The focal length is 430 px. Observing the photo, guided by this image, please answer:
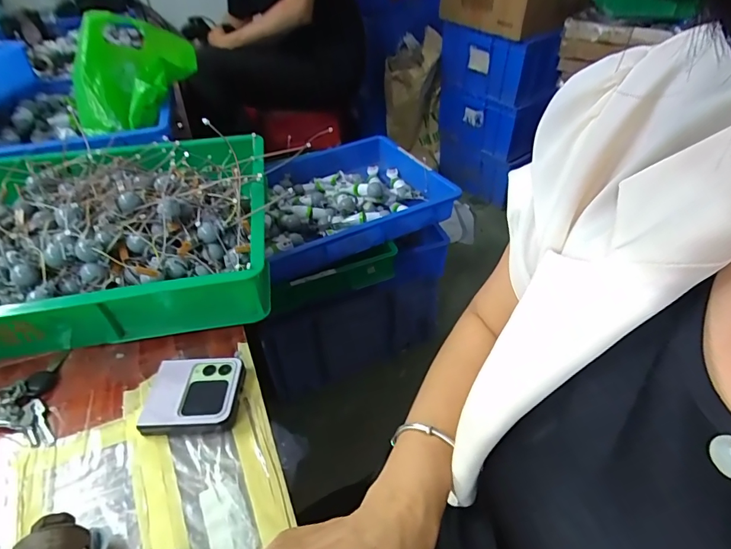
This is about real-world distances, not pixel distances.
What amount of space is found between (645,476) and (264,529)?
281 millimetres

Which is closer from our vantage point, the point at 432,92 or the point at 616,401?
the point at 616,401

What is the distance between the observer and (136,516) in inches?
14.22

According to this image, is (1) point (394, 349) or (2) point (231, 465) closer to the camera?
(2) point (231, 465)

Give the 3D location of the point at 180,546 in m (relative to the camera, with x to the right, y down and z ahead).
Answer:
(-0.145, 0.213, 0.339)

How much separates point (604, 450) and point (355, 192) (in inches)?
35.32

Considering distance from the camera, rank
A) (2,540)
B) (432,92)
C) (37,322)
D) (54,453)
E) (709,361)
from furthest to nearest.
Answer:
(432,92)
(37,322)
(54,453)
(2,540)
(709,361)

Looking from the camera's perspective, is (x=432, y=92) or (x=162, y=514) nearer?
(x=162, y=514)

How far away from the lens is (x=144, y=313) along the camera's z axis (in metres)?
0.481

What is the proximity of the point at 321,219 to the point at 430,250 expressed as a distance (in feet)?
0.972

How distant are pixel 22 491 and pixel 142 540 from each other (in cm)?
12.9

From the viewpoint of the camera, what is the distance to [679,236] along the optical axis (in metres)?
0.179

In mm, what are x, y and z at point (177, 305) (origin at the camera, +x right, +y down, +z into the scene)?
(-206, 33, 475)

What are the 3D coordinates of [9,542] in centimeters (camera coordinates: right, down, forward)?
(-29.0, 21.9, 35.3)

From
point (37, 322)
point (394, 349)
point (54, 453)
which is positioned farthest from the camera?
point (394, 349)

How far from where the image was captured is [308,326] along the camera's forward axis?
3.662ft

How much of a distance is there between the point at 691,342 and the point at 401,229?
814 millimetres

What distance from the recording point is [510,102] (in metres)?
2.013

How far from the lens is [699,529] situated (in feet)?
0.565

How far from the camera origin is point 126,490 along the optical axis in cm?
37.7

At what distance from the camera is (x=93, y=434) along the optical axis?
1.378 ft

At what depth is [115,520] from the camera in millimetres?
359

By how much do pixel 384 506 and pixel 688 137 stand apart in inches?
9.89
